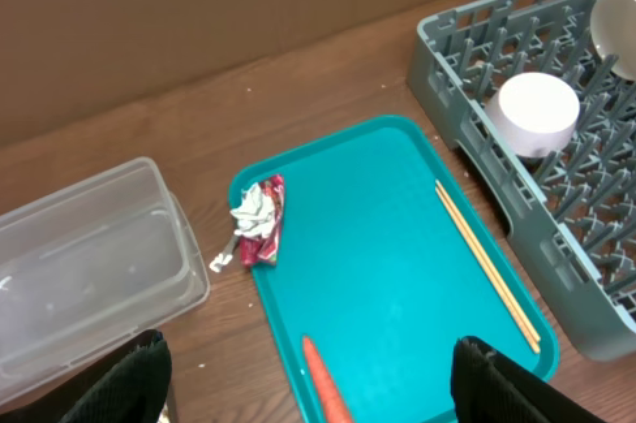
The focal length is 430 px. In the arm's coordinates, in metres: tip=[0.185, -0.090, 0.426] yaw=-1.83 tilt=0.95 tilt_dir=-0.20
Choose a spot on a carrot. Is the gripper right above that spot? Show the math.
Carrot: pixel (338, 417)
Going straight down, the gripper lands at: (336, 414)
Error right in the image ≈ 0.002 m
Error up in the image ≈ -0.003 m
Image right, in the arm's axes = (cos(yaw), sin(yaw)) = (cos(-1.83), sin(-1.83)) = (-0.256, -0.967)
Image up, in the arm's axes = (-sin(yaw), cos(yaw)) = (0.967, -0.256)
Move = error right × image right + error up × image up = 0.002 × (-0.256, -0.967) + (-0.003) × (0.967, -0.256) = (-0.003, -0.001) m
New position = tip + move = (0.185, -0.090) + (-0.003, -0.001) = (0.182, -0.091) m
Distance to move = √((-0.003)² + (-0.001)²) = 0.003 m
Lined up (within 0.02 m)? 0.003 < 0.02, so yes
